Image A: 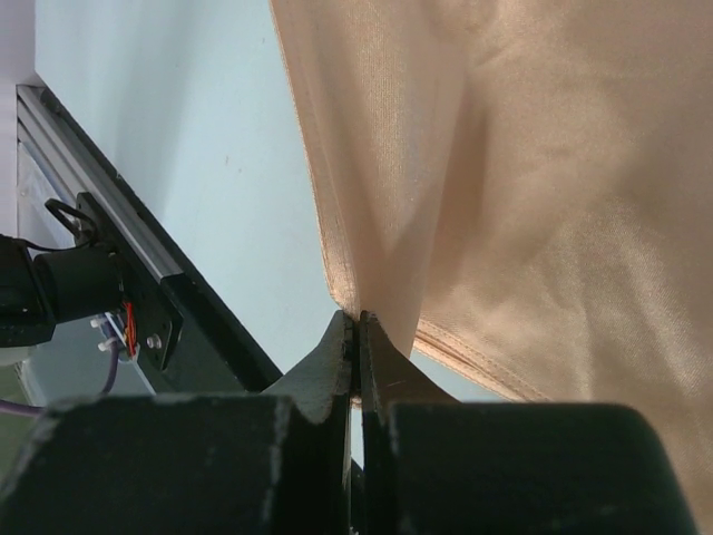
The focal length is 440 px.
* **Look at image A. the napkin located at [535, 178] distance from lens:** 6.6 inches
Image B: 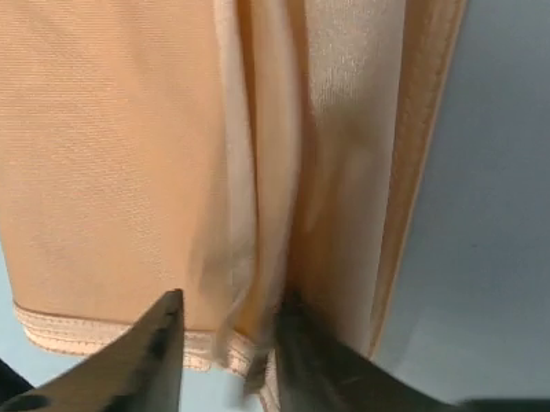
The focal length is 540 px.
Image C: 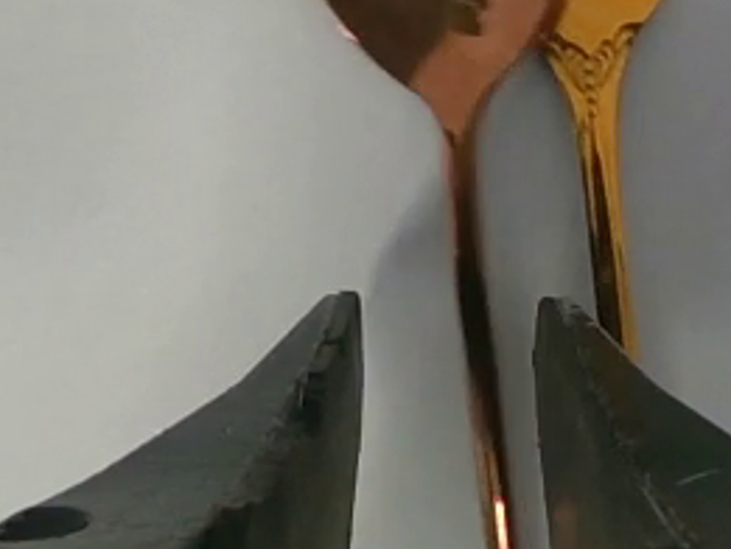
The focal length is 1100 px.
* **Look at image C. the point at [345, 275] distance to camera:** 6.4 inches
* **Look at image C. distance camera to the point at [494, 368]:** 6.3 inches
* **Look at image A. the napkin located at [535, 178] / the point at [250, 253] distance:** 7.5 inches
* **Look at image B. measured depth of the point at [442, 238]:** 5.0 inches
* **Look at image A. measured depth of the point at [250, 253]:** 11.5 inches
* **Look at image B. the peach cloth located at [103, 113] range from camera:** 6.3 inches
